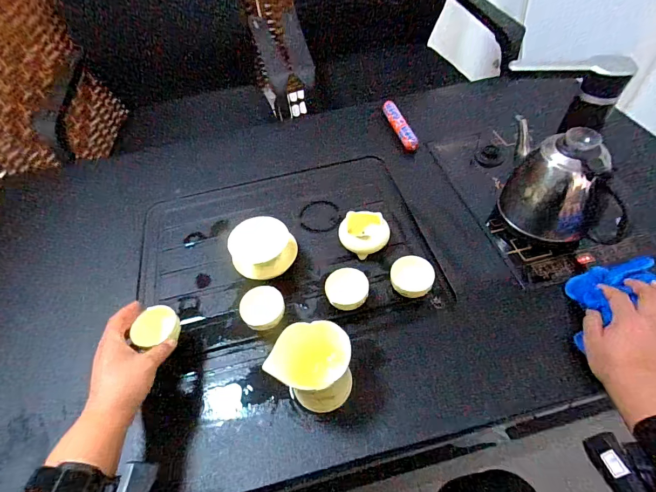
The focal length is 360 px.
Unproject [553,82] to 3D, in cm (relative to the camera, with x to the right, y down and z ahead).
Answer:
(36.6, -26.6, 58.4)

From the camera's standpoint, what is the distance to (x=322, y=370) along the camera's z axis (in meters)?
0.38

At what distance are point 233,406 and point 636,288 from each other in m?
0.52

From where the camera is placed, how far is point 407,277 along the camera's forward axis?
19.88 inches

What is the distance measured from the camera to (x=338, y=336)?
39.2cm

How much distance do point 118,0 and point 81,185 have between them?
0.50m

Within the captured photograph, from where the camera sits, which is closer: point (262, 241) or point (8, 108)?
point (262, 241)

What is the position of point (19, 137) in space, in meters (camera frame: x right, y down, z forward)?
(-0.792, -0.278, 0.922)

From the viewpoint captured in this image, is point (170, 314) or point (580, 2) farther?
point (580, 2)

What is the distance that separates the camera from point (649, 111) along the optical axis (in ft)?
2.72

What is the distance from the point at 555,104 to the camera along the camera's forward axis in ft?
1.94

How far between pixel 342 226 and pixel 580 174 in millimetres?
338

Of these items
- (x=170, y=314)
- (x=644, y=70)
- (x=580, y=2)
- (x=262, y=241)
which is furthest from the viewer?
(x=580, y=2)

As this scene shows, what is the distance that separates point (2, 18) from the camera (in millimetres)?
823

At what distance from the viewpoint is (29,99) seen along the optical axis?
92.4 centimetres

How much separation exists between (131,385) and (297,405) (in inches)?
7.56

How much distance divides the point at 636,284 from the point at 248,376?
1.678 ft

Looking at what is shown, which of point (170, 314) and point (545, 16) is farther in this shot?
point (545, 16)

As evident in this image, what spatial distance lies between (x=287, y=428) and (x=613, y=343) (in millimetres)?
397

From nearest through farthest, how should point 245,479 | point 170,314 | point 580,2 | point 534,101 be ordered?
point 245,479, point 170,314, point 534,101, point 580,2

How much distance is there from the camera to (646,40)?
2.698 feet

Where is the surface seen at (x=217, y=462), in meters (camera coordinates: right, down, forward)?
(-0.128, 0.250, 0.415)

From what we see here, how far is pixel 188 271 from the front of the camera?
1.933ft
